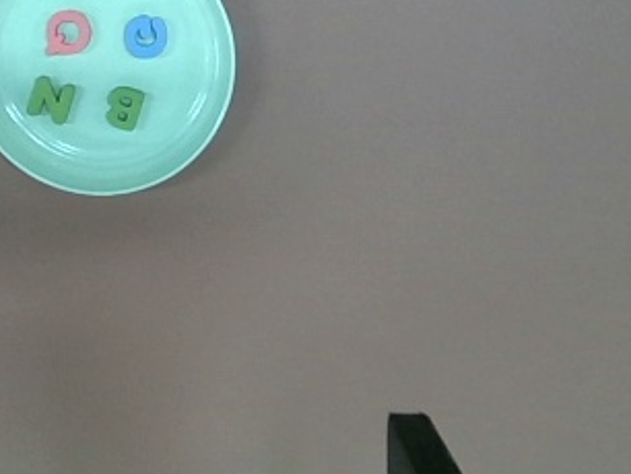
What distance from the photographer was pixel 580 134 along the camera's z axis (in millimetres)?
632

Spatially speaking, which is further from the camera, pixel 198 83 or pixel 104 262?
pixel 104 262

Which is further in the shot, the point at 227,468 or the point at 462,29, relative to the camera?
the point at 227,468

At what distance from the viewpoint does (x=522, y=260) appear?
2.172 ft

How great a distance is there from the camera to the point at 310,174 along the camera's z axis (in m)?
0.62

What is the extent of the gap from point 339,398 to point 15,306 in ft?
0.91

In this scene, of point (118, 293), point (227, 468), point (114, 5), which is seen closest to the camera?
point (114, 5)

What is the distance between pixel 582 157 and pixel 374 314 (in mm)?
201

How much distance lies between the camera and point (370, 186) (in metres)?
0.63

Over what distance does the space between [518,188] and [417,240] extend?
3.40 inches

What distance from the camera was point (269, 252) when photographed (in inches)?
25.12

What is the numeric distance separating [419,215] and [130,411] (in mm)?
287

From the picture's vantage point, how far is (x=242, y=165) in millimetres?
612

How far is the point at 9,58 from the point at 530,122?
1.298ft

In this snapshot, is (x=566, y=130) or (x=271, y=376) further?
(x=271, y=376)

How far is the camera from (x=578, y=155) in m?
0.64

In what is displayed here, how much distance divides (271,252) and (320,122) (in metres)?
0.11

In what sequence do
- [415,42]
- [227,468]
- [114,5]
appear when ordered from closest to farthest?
[114,5] < [415,42] < [227,468]

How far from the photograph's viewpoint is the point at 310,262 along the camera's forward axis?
0.65m

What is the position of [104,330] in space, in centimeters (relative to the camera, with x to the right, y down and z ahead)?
(-17.2, 7.6, 64.6)

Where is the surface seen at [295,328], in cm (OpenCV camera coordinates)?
(-1.7, 7.3, 66.3)

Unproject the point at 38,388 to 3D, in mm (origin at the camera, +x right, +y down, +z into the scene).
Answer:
(-231, 127, 658)

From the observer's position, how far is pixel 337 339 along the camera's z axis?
2.197ft
